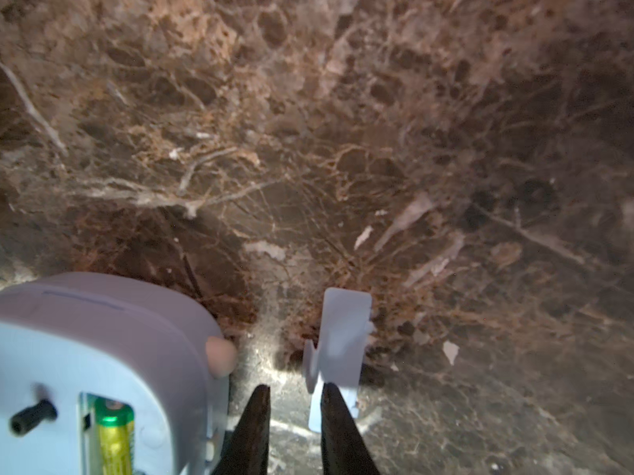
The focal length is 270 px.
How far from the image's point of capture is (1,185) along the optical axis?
100 mm

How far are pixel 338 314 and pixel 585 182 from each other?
84mm

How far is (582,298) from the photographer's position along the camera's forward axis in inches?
3.68

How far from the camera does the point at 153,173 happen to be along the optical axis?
95mm

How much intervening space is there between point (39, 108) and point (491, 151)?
0.161 meters

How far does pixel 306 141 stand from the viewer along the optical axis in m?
0.090

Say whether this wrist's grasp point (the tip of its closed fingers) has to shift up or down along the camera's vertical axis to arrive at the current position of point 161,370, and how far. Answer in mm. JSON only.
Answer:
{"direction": "up", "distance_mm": 18}

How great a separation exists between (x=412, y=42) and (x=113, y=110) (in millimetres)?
104

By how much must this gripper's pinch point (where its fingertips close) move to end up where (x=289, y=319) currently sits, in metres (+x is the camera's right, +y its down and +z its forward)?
(-0.003, -0.024, 0.008)

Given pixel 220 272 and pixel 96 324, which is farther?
pixel 220 272

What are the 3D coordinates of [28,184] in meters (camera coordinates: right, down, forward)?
(-0.118, -0.020, 0.099)

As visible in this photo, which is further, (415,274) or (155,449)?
(415,274)

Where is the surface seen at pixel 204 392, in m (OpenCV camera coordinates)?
(-0.037, 0.047, 0.082)

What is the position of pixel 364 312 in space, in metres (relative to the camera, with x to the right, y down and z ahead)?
(0.017, 0.025, 0.097)

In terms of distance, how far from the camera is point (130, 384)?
66mm

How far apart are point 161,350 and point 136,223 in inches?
1.99

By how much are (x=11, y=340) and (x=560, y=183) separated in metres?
0.164

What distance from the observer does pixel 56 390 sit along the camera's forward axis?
0.219 feet

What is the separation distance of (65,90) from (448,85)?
5.25 inches

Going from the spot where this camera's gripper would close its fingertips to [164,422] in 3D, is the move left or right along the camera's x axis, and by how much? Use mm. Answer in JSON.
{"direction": "left", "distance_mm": 33}

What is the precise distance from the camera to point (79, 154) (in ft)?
0.313

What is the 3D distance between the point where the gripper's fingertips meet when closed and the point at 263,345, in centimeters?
2.1

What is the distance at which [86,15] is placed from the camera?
3.44 inches

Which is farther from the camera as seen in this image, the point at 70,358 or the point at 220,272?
the point at 220,272

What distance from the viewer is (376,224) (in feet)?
0.307
